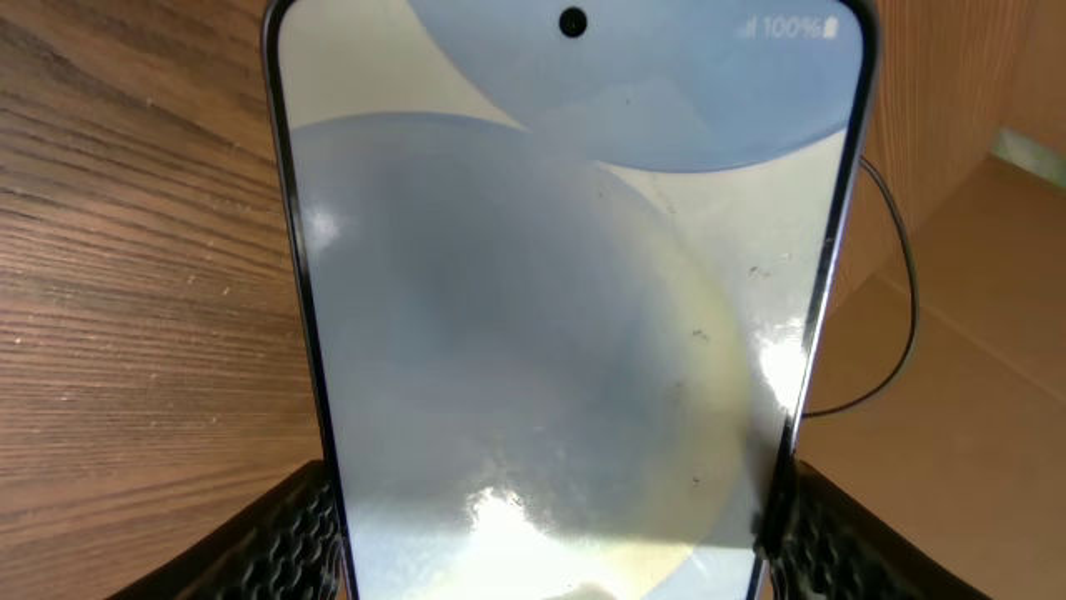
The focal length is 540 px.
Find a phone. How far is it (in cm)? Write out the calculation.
Pixel: (568, 160)
Edges: (302, 300), (825, 300)
Apparent size = 825 - 302 = 523 px
True size: about 7.7 cm
Depth = focal length * true size / apparent size = 540 * 7.7 / 523 = 8.0 cm
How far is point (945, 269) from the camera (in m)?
0.741
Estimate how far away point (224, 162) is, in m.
0.162
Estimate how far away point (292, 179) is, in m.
0.074
